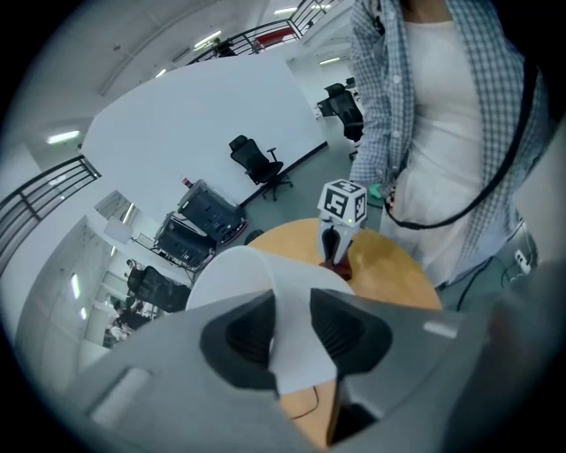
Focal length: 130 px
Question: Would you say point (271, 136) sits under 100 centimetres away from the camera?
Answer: Nope

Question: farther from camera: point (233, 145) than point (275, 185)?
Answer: Nope

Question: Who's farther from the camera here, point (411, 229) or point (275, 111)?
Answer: point (275, 111)

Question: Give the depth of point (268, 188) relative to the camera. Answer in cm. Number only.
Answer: 243

